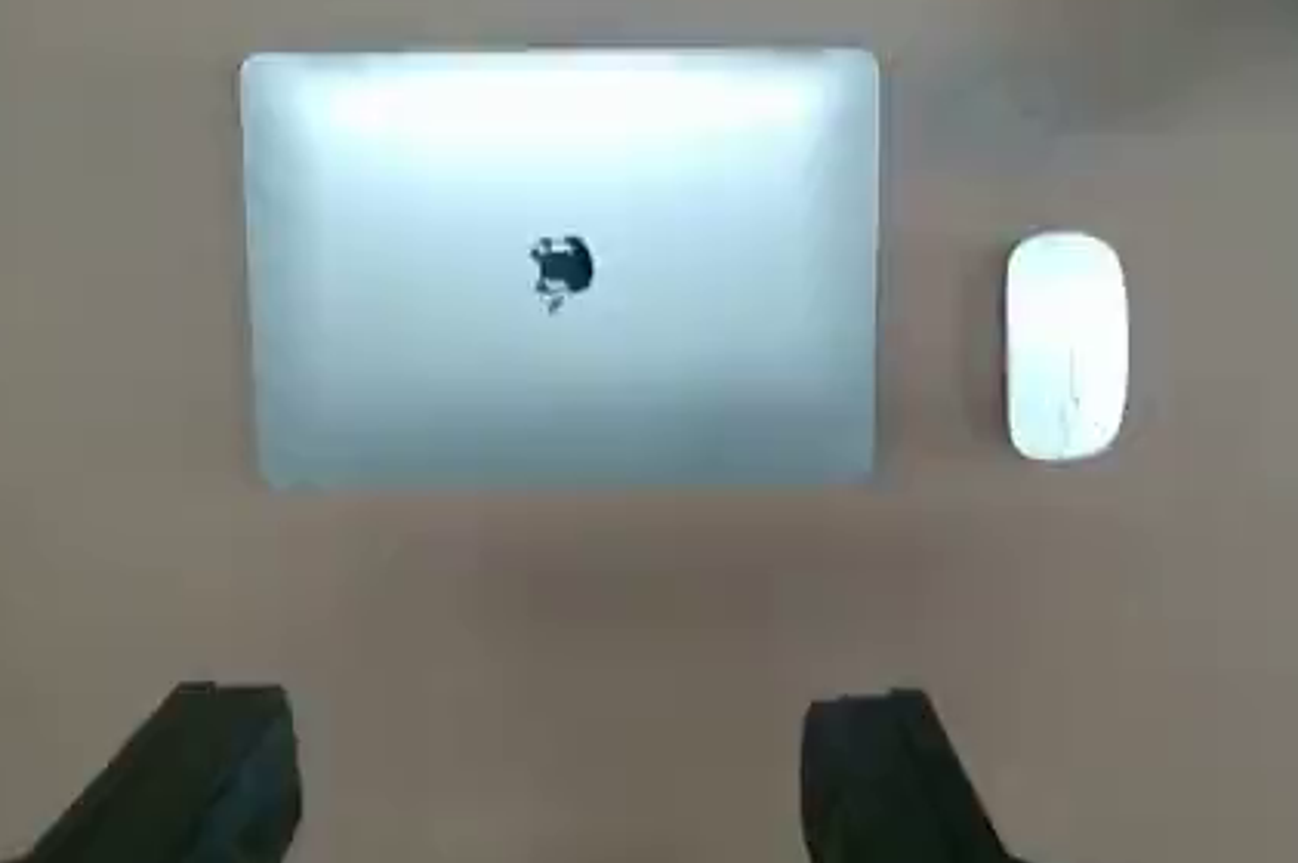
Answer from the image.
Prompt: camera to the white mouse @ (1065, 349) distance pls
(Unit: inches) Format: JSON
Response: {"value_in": 22.8}

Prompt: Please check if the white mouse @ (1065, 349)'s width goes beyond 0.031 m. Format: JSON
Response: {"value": true}

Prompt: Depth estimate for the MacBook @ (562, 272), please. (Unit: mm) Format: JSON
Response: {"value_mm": 579}

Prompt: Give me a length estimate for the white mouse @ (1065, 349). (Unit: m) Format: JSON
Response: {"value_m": 0.113}

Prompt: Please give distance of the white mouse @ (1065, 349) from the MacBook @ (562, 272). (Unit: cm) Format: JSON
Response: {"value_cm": 24.7}

